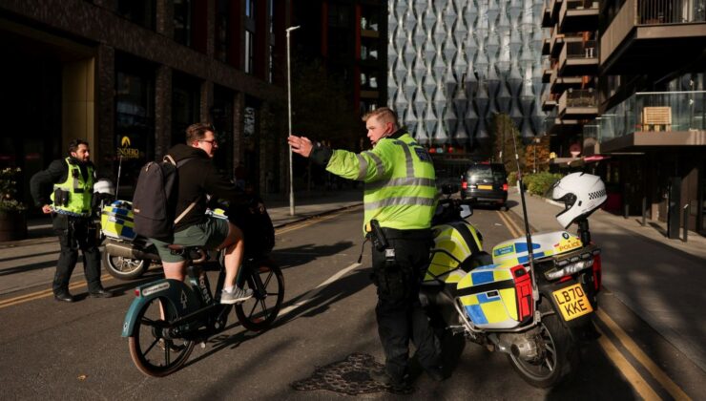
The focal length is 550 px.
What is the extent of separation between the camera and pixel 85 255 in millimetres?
6785

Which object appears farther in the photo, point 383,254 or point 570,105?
point 570,105

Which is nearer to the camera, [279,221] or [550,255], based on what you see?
[550,255]

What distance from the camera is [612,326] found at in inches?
222

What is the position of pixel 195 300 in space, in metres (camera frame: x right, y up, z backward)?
(-1.26, -0.79, -4.41)

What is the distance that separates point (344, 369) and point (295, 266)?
16.4 feet

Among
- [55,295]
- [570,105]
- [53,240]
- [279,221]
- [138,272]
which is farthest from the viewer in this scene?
[570,105]

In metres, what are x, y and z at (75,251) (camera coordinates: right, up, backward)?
(-3.30, -0.61, -6.61)

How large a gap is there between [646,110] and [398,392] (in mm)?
15545

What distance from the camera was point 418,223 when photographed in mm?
3945

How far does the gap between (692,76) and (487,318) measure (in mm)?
16389

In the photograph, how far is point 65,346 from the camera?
487cm

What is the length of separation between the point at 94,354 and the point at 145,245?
3.09m

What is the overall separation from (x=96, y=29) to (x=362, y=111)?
160 ft

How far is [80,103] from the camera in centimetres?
1902

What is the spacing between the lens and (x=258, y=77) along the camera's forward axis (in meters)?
34.6

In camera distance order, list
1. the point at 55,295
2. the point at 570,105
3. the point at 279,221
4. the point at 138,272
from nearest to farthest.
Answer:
the point at 55,295 → the point at 138,272 → the point at 279,221 → the point at 570,105

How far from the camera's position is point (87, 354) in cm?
463

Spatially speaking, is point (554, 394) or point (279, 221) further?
point (279, 221)

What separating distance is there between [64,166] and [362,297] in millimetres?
3944

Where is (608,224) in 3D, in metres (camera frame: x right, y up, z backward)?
(7.66, -0.73, -16.62)

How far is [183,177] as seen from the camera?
430cm

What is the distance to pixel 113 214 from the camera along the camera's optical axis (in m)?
7.76
